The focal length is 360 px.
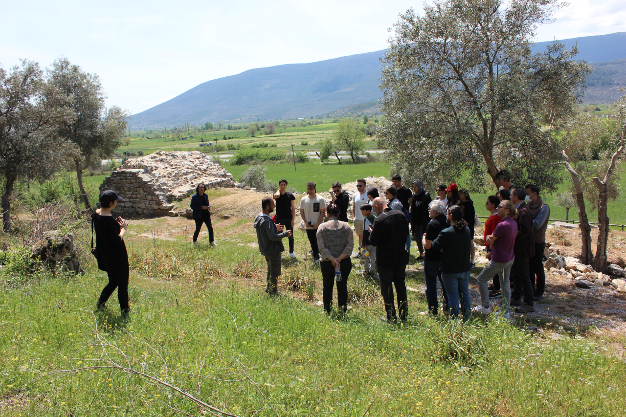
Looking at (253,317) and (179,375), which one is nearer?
(179,375)

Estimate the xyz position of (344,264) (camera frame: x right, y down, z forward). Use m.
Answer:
(0.49, 0.88, 5.57)

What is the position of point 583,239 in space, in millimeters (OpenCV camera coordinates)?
(8030, 930, 10625)

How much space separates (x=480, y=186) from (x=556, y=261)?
2.96 metres

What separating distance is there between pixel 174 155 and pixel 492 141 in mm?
20295

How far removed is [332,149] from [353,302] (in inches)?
2107

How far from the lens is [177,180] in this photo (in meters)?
20.4

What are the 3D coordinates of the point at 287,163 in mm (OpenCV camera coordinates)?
(-4100, -7263, 57094)

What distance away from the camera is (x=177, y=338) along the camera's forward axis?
432cm

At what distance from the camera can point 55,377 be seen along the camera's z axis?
3482mm

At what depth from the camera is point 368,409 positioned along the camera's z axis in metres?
3.02

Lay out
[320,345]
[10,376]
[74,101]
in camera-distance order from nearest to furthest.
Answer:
[10,376] < [320,345] < [74,101]

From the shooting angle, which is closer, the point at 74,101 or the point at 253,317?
the point at 253,317

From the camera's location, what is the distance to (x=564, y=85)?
367 inches

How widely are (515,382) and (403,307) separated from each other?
6.45 ft

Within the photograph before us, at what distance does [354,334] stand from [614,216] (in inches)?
920

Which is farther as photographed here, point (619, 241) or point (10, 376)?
point (619, 241)

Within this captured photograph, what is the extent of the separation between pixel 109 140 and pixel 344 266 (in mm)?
25198

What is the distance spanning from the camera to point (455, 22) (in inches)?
364

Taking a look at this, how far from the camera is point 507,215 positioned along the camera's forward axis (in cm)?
572

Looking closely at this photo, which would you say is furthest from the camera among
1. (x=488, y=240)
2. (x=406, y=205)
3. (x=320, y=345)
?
(x=406, y=205)

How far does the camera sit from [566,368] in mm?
3965

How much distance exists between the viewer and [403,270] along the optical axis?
5.48 m
